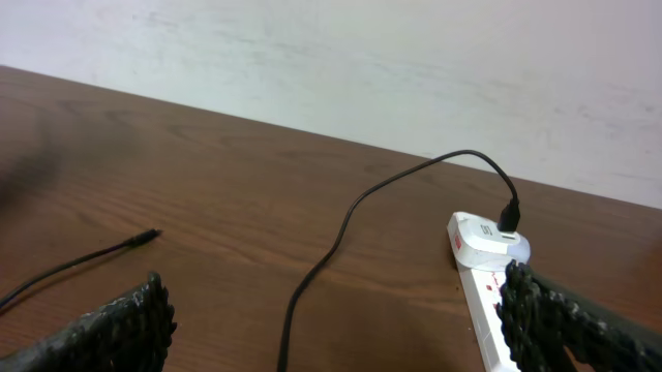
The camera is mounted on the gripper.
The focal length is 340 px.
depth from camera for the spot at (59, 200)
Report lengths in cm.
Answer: 36.0
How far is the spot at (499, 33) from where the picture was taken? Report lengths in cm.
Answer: 50.3
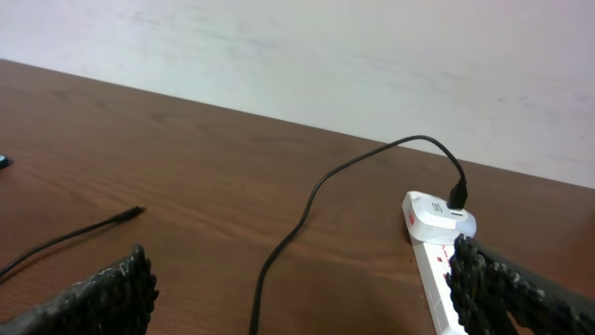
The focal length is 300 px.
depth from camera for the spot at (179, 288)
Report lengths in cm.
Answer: 26.6
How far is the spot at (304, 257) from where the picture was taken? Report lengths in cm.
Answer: 32.0
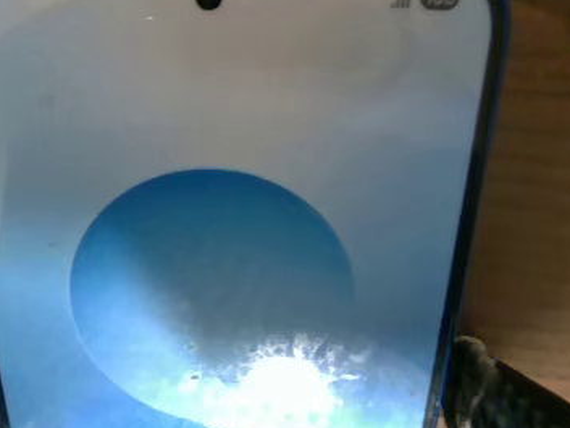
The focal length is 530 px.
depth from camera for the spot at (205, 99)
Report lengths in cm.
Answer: 7.0
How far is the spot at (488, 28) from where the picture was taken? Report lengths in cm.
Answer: 7.0
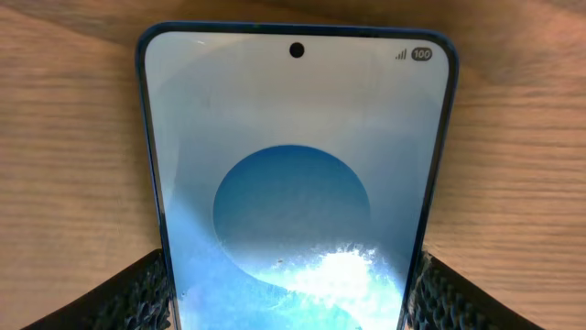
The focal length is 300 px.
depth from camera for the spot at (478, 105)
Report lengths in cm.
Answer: 8.8
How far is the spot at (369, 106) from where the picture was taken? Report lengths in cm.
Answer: 8.0
